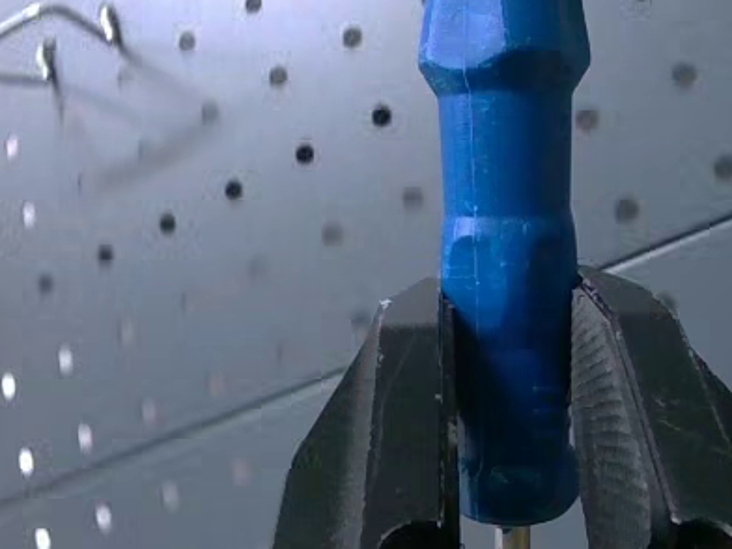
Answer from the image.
The segment joining the point at (213, 176) and the blue-handled screwdriver near (503, 135) has a length of 16 centimeters.
When the point at (637, 189) and the blue-handled screwdriver near (503, 135) are compared by distance to the camera, the closer is the blue-handled screwdriver near (503, 135).
The point at (98, 527) is at a depth of 25 centimeters.
From the lens, the point at (213, 176) is about 24 centimeters away.
From the viewpoint of this photo, the point at (363, 309) is 21 centimeters away.
The point at (523, 299) lies at a distance from the point at (335, 499) of about 4 centimeters.
For the point at (523, 299) versus the point at (335, 499), the deeper object is the point at (523, 299).
